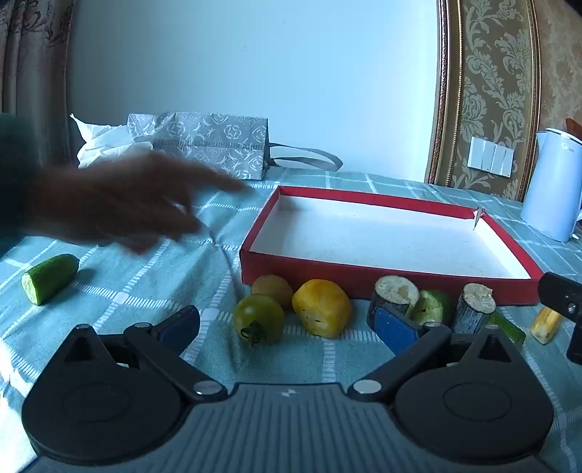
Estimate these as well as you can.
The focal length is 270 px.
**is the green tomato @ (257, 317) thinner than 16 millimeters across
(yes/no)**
No

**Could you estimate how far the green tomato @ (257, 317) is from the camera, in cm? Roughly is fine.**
16 centimeters

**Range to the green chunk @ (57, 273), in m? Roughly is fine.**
0.19 meters

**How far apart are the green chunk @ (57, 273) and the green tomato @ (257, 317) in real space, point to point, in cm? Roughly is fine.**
20 centimeters

